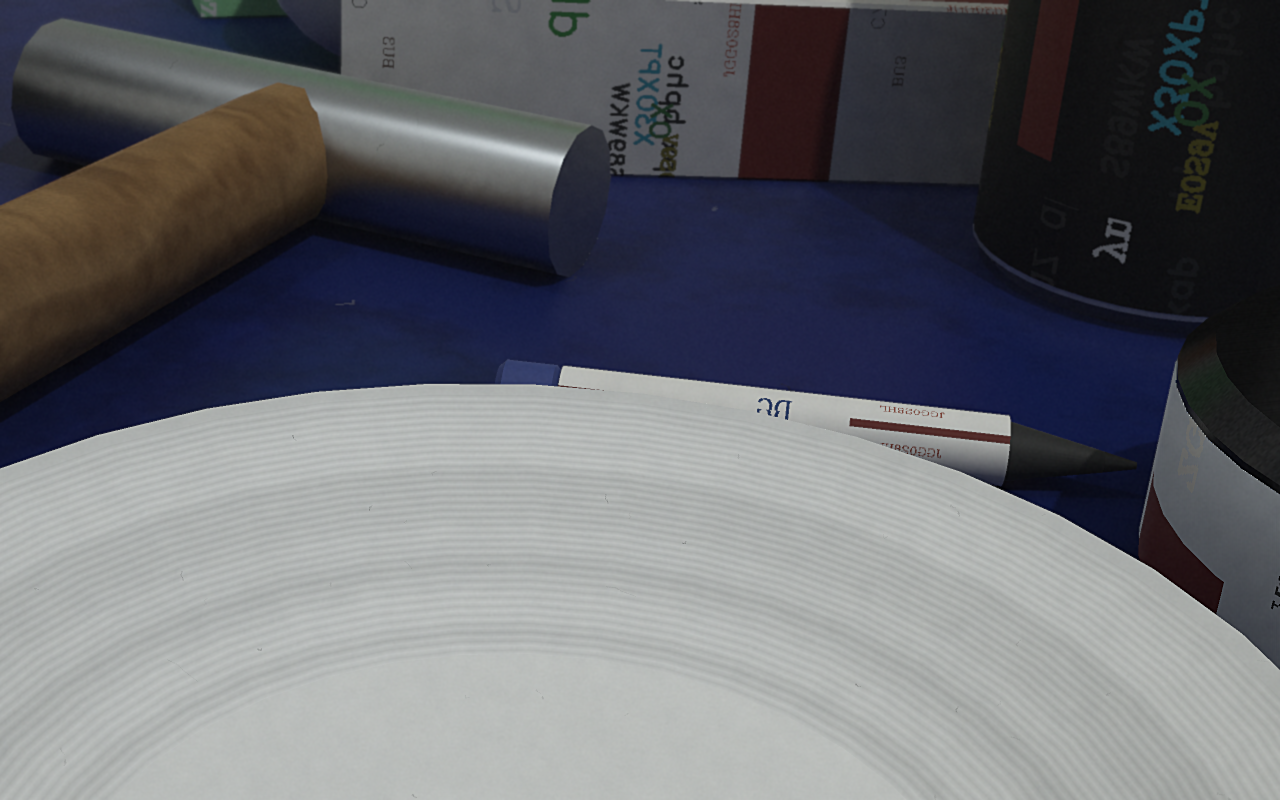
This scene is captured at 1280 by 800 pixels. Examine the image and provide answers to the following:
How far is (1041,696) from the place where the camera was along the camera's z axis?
0.21 metres

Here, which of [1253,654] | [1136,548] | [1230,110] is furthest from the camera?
[1230,110]

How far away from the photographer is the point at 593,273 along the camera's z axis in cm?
33.9

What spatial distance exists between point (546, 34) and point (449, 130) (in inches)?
1.96

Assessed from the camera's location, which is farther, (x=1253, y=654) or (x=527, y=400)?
(x=527, y=400)

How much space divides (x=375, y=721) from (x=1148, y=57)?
17.7 cm

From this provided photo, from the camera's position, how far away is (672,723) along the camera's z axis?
0.21m

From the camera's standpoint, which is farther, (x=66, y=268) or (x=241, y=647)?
(x=66, y=268)

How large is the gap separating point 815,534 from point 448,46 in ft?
0.56

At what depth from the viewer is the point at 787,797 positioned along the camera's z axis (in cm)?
20.3

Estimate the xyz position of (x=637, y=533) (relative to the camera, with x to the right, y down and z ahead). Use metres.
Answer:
(0.000, 0.016, 0.234)

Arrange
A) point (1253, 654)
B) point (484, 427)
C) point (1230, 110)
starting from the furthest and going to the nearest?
point (1230, 110)
point (484, 427)
point (1253, 654)

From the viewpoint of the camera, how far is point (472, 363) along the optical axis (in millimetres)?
302

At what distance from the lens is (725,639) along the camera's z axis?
8.84 inches

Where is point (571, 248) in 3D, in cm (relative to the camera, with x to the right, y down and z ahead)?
(-1.2, -2.6, 33.4)

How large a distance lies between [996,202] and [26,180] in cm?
18.0

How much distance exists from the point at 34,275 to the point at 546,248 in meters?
0.09

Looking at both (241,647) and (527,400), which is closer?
(241,647)

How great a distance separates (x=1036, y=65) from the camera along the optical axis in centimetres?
32.9

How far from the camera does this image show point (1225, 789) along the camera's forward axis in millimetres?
189

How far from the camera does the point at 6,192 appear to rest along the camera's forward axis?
1.159 feet

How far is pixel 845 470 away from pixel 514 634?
0.05 metres

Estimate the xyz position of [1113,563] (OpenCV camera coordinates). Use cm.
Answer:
(5.4, 1.9, 21.7)
